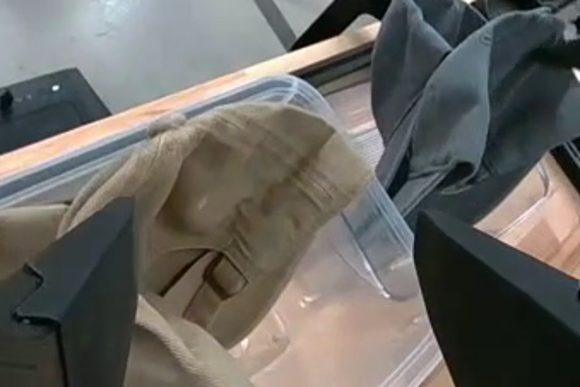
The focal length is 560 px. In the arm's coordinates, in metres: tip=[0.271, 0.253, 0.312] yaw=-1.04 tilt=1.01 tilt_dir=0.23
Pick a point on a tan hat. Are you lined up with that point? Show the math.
Tan hat: at (221, 196)
Where the gripper would land, going straight down: (177, 336)
Error right in the picture ≈ 0.038 m
Error up in the picture ≈ 0.092 m
Picture right, in the arm's axes = (cos(yaw), sin(yaw)) = (cos(-1.04), sin(-1.04)) = (0.506, -0.862)
Picture up, in the arm's axes = (-sin(yaw), cos(yaw)) = (0.862, 0.506)
Move = error right × picture right + error up × picture up = 0.038 × (0.506, -0.862) + 0.092 × (0.862, 0.506) = (0.099, 0.014) m
Goal = tip + move = (0.271, 0.253) + (0.099, 0.014) = (0.370, 0.267) m
Length of the move = √(0.099² + 0.014²) = 0.100 m
Lined up (within 0.02 m)? 0.100 ≥ 0.02, so no
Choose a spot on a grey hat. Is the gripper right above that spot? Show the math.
Grey hat: at (461, 84)
Where the gripper would land, going straight down: (177, 336)
Error right in the picture ≈ 0.176 m
Error up in the picture ≈ 0.180 m
Picture right, in the arm's axes = (cos(yaw), sin(yaw)) = (cos(-1.04), sin(-1.04)) = (0.506, -0.862)
Picture up, in the arm's axes = (-sin(yaw), cos(yaw)) = (0.862, 0.506)
Move = error right × picture right + error up × picture up = 0.176 × (0.506, -0.862) + 0.180 × (0.862, 0.506) = (0.244, -0.061) m
Goal = tip + move = (0.271, 0.253) + (0.244, -0.061) = (0.515, 0.192) m
Length of the move = √(0.244² + (-0.061)²) = 0.252 m
Lined up (within 0.02 m)? 0.252 ≥ 0.02, so no
